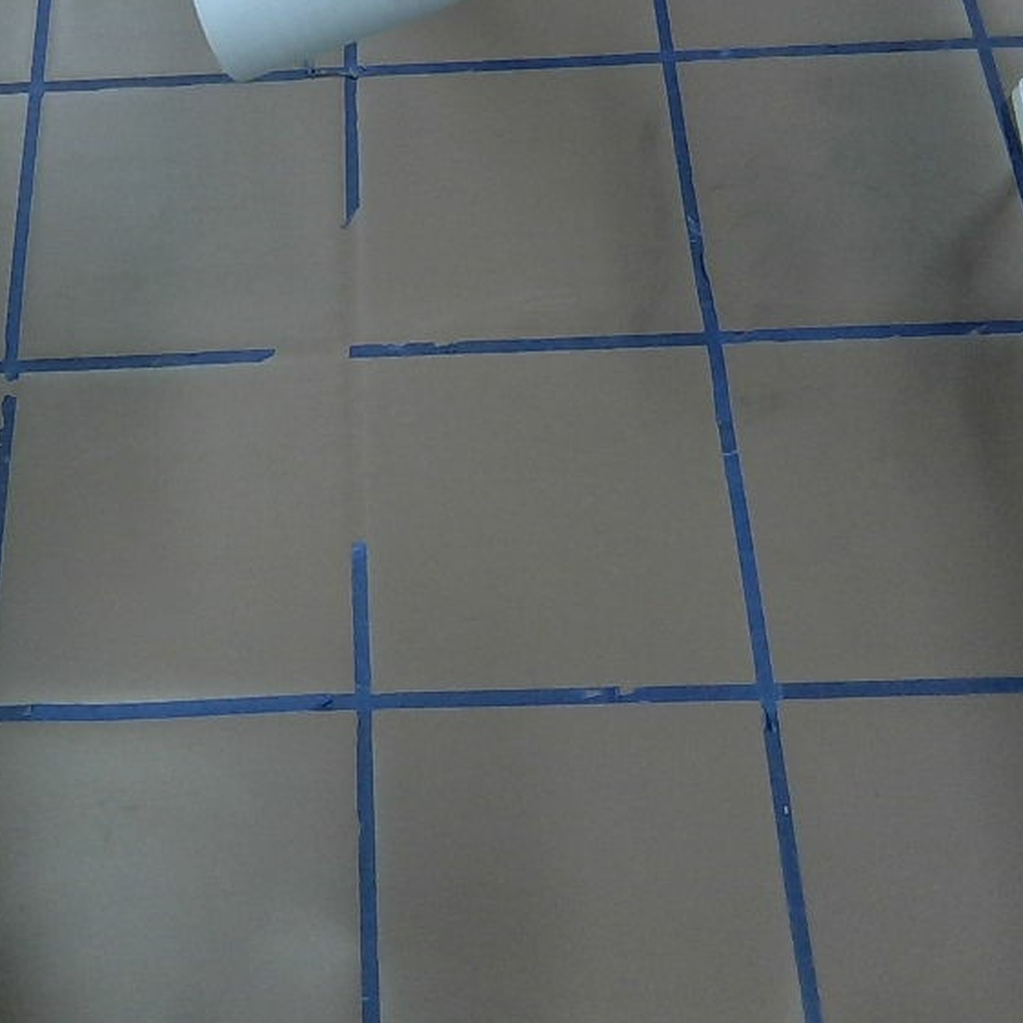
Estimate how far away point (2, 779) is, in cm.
77.6
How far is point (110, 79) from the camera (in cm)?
99.0
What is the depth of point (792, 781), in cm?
75.2
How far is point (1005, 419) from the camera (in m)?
0.84
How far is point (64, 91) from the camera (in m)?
0.99
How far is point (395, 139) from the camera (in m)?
0.95
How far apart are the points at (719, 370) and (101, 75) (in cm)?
51.5
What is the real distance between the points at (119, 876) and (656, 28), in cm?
71.9
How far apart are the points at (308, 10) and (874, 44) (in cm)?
71.1
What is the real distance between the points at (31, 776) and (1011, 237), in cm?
75.4
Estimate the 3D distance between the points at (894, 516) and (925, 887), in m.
0.22
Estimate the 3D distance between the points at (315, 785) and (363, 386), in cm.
26.3
